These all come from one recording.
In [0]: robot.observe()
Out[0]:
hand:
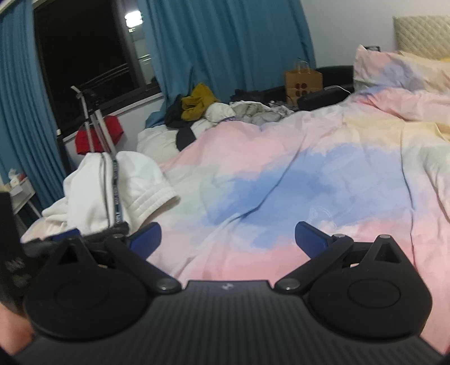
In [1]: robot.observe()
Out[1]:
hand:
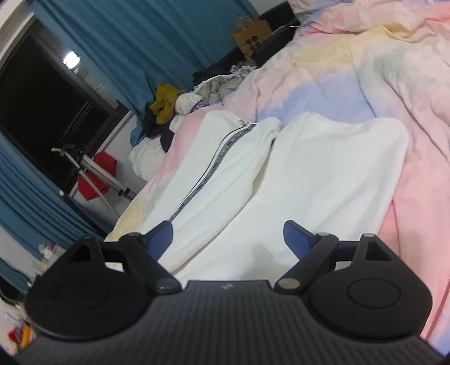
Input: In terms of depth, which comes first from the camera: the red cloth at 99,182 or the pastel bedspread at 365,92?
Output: Pretty sure it's the pastel bedspread.
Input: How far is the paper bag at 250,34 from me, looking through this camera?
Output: Approximately 141.4 cm.
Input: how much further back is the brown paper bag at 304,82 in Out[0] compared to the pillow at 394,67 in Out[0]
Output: It's 89.4 cm deeper.
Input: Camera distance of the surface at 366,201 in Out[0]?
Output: 32.5 cm, roughly.
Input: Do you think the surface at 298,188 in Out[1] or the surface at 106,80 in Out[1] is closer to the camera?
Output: Closer: the surface at 298,188 in Out[1]
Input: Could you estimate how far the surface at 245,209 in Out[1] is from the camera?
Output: About 34.6 cm.
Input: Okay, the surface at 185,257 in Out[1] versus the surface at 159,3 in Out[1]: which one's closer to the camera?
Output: Closer: the surface at 185,257 in Out[1]
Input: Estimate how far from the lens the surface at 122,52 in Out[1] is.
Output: The surface at 122,52 in Out[1] sits about 129.7 cm away.
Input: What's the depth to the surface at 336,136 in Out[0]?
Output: Depth: 53.2 cm.
